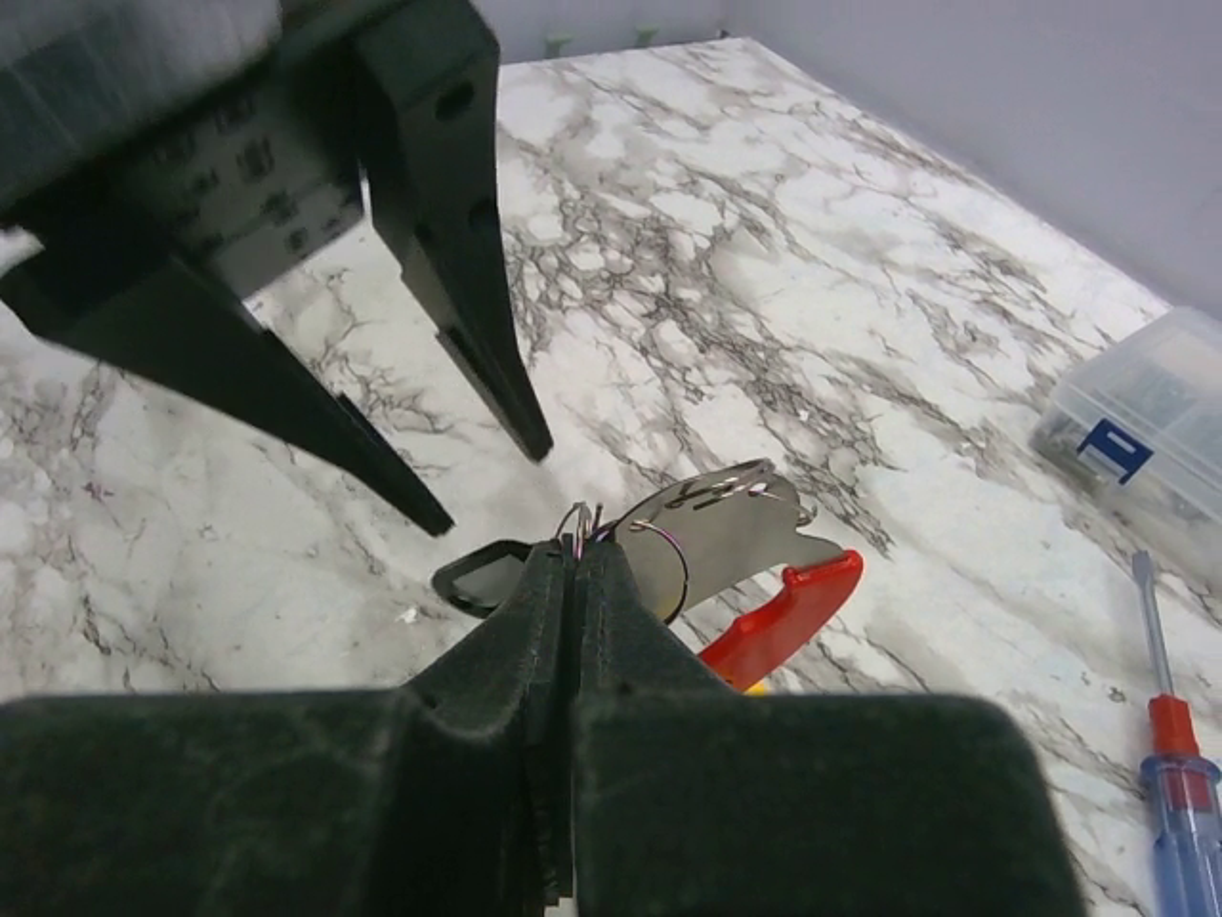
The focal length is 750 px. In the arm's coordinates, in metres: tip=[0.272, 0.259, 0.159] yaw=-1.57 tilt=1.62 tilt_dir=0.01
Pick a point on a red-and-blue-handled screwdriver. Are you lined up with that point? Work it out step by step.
Red-and-blue-handled screwdriver: at (1169, 755)
Where the gripper would land if it went straight down: (550, 814)
Offset right in the picture ≈ 0.225 m
Offset up in the picture ≈ 0.020 m
Picture right, in the arm's axes = (cos(yaw), sin(yaw)) = (cos(-1.57), sin(-1.57)) = (0.001, -1.000)
Picture up, in the arm's axes = (-sin(yaw), cos(yaw)) = (1.000, 0.001)
Move = offset right × picture right + offset up × picture up = 0.225 × (0.001, -1.000) + 0.020 × (1.000, 0.001) = (0.020, -0.225) m
Goal = tip + move = (0.272, 0.259) + (0.020, -0.225) = (0.292, 0.034) m
Distance to move = √(0.020² + (-0.225)²) = 0.226 m
Lined up (within 0.02 m)? 0.226 ≥ 0.02, so no
